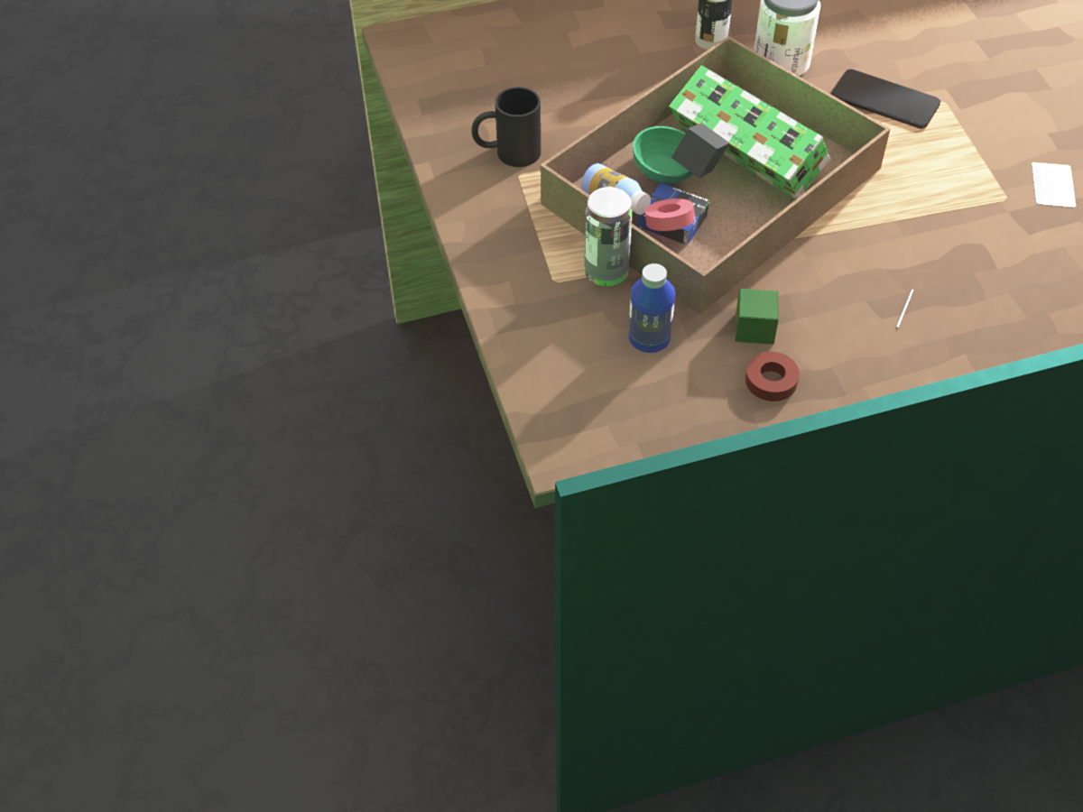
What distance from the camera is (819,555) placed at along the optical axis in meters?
1.701

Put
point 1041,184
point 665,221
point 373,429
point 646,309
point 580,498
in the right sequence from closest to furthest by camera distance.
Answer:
point 580,498 → point 646,309 → point 665,221 → point 1041,184 → point 373,429

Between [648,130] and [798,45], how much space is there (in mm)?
297

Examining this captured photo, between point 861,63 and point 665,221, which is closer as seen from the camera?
point 665,221

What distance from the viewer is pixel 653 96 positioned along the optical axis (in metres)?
2.006

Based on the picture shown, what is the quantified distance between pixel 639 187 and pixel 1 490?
1.381 meters

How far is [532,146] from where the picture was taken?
198.7 centimetres

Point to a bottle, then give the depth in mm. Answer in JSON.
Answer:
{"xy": [616, 179], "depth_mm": 1903}

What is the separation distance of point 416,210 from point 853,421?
127.8cm

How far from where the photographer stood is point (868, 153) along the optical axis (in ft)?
6.344

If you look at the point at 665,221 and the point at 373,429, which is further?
the point at 373,429

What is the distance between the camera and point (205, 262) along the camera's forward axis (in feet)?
9.503

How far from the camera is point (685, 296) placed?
5.995ft

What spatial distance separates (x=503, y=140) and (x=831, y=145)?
486 millimetres

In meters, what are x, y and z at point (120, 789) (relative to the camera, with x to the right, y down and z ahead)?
(-0.670, 0.611, 2.185)

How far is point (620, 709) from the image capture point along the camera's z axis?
6.158ft

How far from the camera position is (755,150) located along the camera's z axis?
1.922 m

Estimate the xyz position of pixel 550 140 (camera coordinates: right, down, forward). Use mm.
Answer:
(14, -396, 2045)
